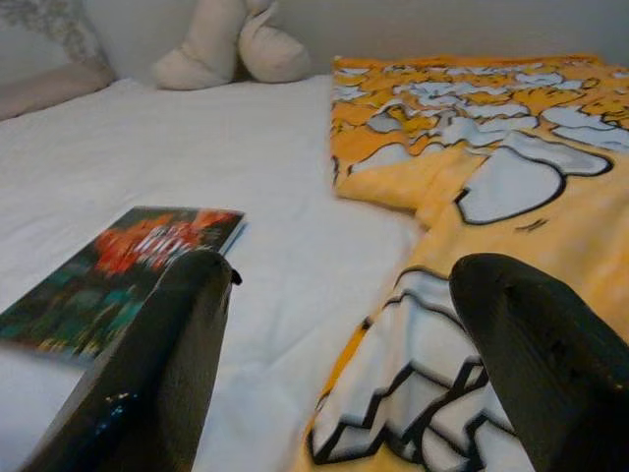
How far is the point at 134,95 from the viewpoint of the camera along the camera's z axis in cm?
94.4

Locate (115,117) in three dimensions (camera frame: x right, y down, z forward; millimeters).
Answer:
(-416, -240, 830)

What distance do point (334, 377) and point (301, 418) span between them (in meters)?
0.03

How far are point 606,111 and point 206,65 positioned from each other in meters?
0.97

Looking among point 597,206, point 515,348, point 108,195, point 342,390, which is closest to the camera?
point 515,348

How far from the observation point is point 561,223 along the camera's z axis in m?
0.28

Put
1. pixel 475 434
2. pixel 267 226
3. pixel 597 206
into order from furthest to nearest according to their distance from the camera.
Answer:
1. pixel 267 226
2. pixel 597 206
3. pixel 475 434

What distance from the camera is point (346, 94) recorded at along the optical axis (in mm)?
816

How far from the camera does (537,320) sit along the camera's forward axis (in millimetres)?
70

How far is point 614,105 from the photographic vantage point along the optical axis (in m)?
0.64

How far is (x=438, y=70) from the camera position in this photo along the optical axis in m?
0.95

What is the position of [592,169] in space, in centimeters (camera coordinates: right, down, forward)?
(22.7, -5.1, 32.4)

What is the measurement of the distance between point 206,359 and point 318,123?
2.105 ft

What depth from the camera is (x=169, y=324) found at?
6.5cm

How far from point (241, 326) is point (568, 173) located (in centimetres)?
29.1

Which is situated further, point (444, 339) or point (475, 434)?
point (444, 339)

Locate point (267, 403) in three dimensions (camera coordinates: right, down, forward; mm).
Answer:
(-29, 108, 251)

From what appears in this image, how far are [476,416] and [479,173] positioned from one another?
0.746ft

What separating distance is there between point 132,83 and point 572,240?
1.14m

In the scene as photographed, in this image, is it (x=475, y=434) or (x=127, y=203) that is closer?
(x=475, y=434)

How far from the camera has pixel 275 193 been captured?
0.46 meters

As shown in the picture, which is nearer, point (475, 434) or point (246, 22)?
point (475, 434)

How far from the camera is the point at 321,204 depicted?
1.424 feet
